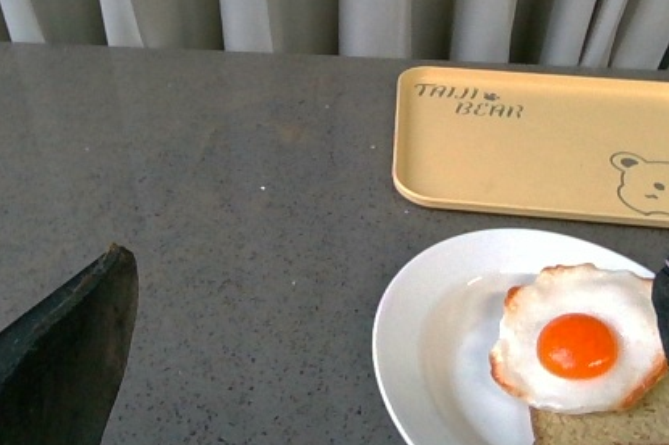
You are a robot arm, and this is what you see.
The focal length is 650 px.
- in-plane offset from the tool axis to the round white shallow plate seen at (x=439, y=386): Right 50 mm; down 228 mm.
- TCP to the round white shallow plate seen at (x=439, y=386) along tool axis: 160 mm.
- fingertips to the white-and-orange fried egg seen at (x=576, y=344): 274 mm.
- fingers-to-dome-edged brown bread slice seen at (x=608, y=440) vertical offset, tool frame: Down 213 mm.
